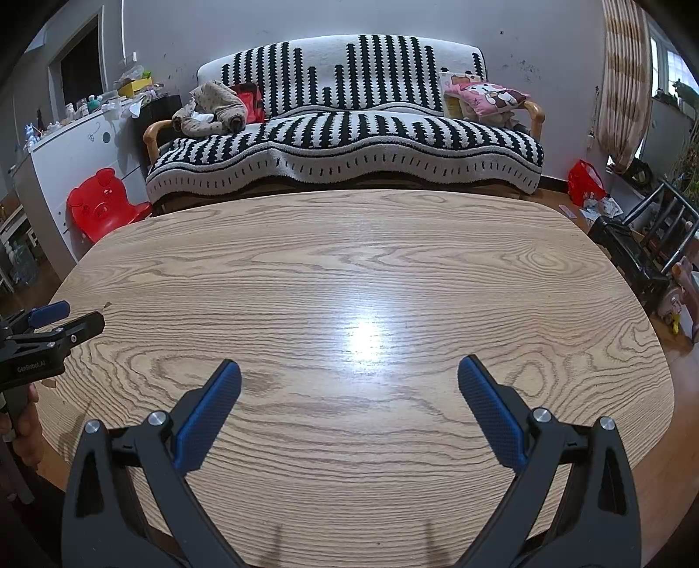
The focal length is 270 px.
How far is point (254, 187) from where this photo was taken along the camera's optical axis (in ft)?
2.885

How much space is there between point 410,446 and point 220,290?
0.276 meters

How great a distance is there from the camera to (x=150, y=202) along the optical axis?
892 millimetres

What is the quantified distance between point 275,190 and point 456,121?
0.759 meters

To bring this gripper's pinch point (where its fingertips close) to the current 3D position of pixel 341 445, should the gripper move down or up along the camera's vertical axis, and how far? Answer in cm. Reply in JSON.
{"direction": "down", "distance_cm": 8.7}

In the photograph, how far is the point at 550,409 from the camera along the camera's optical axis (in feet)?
0.586

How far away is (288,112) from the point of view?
111.0cm

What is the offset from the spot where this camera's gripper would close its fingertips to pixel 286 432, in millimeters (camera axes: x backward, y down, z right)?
(-61, 83, -53)

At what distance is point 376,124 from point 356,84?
50.2 cm

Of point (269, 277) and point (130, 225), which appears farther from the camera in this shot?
point (130, 225)

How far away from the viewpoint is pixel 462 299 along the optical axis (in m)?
0.283

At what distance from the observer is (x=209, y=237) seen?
1.320 ft

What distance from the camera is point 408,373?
0.739ft

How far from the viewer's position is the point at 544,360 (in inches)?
8.54

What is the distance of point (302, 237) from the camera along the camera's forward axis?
382 mm

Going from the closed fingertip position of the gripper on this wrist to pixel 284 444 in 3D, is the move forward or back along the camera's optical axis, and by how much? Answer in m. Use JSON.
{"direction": "forward", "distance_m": 0.054}

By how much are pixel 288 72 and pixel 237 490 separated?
1549mm

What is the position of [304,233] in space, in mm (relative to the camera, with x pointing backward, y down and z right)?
(-387, -78, -68)

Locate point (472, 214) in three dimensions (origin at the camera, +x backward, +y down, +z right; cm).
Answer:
(-41.7, -12.4, 21.1)

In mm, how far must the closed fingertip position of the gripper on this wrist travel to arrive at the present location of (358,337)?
128

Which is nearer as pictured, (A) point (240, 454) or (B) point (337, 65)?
(A) point (240, 454)

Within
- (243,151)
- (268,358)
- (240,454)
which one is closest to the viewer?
(240,454)

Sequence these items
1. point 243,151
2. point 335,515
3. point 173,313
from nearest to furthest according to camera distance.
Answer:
point 335,515, point 173,313, point 243,151

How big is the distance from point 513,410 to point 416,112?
4.545ft

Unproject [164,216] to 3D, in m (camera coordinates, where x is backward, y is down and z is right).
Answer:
(-0.491, -0.162, -0.428)

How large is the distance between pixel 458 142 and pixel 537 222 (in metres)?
0.536

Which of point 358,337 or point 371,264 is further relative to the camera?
point 371,264
